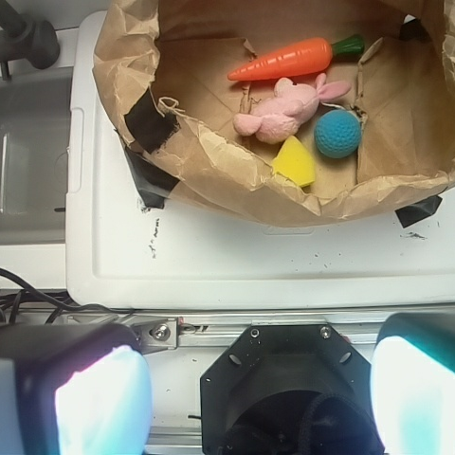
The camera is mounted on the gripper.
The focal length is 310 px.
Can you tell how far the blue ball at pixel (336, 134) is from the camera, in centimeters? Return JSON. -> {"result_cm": 25.5}
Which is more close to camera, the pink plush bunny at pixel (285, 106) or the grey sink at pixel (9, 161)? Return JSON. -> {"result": "pink plush bunny"}
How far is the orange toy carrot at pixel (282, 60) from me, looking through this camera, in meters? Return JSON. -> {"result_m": 0.271}
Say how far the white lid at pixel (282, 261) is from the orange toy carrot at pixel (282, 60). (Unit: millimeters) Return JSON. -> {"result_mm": 178}
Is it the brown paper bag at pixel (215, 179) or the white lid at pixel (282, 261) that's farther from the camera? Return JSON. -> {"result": "white lid"}
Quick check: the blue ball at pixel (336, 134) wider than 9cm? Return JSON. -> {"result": false}
